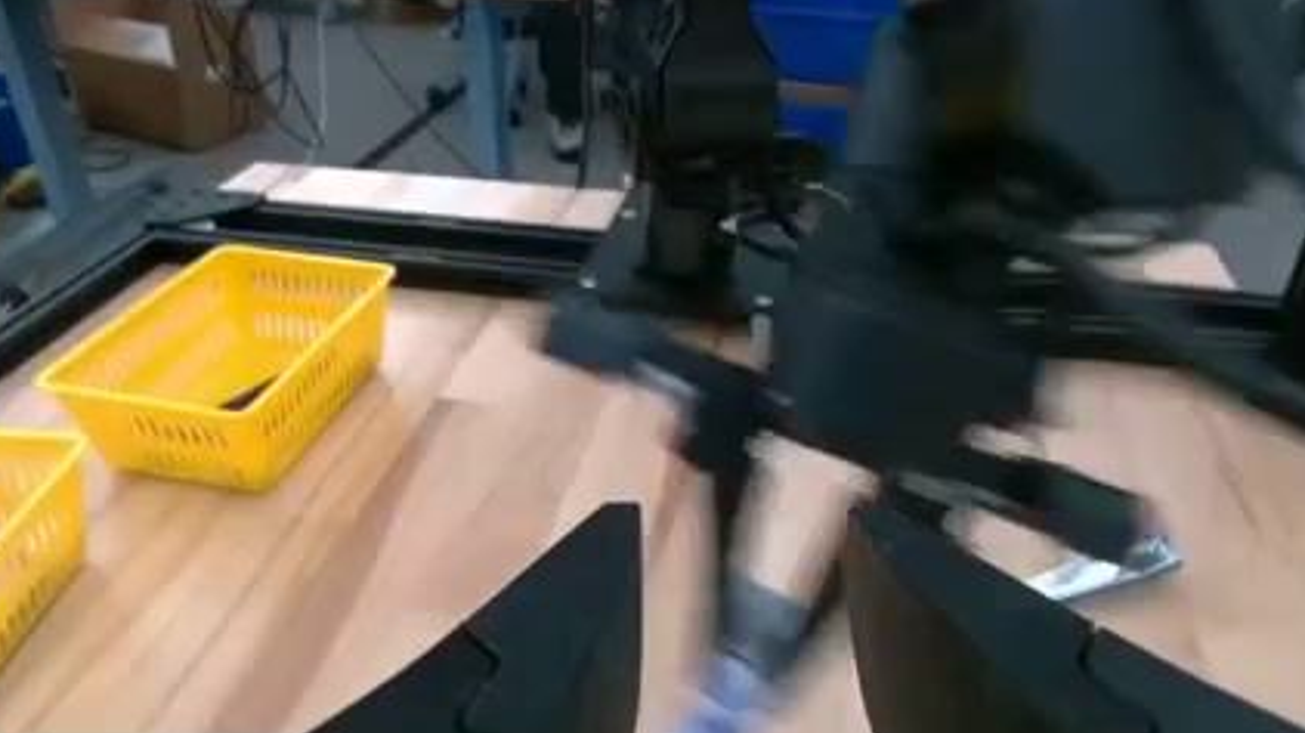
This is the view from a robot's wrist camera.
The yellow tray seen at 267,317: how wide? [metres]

0.168 m

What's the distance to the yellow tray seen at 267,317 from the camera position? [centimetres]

58.6 cm

